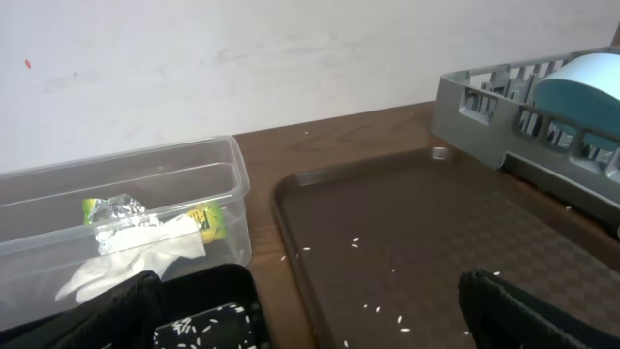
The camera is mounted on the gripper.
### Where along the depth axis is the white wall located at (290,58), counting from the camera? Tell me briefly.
About 22.6 inches from the camera.

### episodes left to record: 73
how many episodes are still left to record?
73 episodes

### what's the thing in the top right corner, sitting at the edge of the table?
a grey slatted rack holding a light blue item

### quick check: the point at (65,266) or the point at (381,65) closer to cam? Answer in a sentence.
The point at (65,266) sits closer.

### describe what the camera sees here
A wooden surface against a white wall holds a large dark brown tray, a clear plastic bin with crumpled wrappers and white material in it, a black container in front, and a grey rack with a light blue item, with dark gripper fingers at the bottom edges.

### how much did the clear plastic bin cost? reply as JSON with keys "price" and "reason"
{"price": null, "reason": "can't tell the cost from a photo"}

